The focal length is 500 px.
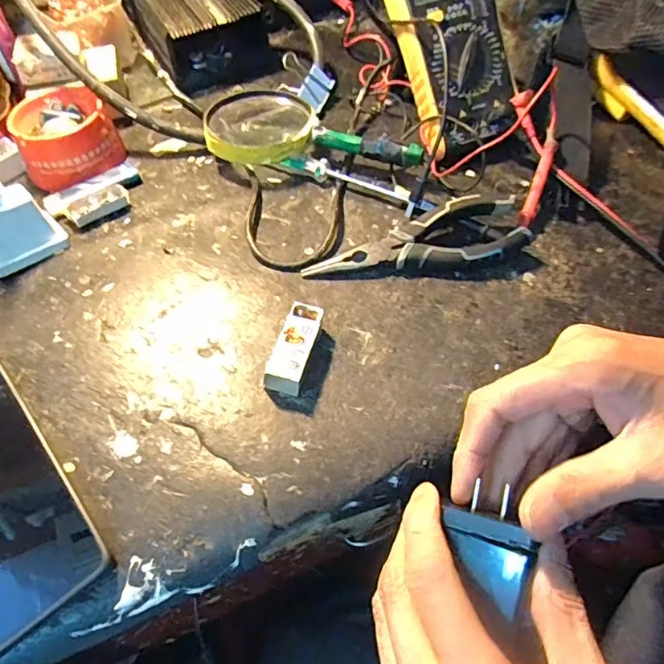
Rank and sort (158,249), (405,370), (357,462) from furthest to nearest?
(158,249), (405,370), (357,462)

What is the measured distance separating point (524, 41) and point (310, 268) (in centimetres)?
32.7

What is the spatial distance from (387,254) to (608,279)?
0.516ft

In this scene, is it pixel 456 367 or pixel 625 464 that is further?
pixel 456 367

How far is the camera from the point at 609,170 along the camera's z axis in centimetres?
44.3

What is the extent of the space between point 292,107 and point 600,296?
0.965ft

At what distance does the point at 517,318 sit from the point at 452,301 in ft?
0.144

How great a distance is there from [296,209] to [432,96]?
0.468ft

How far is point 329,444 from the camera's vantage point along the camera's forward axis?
0.961 feet

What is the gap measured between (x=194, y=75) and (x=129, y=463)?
0.418 meters

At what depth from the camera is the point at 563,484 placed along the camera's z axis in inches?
8.54

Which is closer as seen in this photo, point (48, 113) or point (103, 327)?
point (103, 327)

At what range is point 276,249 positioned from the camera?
0.386 meters

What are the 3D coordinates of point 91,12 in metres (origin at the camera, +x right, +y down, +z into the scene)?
(-0.238, -0.315, 0.492)

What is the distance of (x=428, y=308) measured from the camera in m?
0.354

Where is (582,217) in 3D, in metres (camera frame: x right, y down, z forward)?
(0.191, -0.087, 0.405)

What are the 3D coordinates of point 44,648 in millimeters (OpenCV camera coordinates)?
(-142, 157, 233)

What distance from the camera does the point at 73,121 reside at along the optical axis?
426 millimetres

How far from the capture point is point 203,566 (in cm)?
25.8

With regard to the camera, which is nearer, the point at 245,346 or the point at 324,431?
the point at 324,431

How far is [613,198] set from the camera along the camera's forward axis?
1.391ft

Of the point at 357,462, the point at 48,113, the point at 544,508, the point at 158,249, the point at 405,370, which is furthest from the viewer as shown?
the point at 48,113

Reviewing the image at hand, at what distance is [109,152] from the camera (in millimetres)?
436
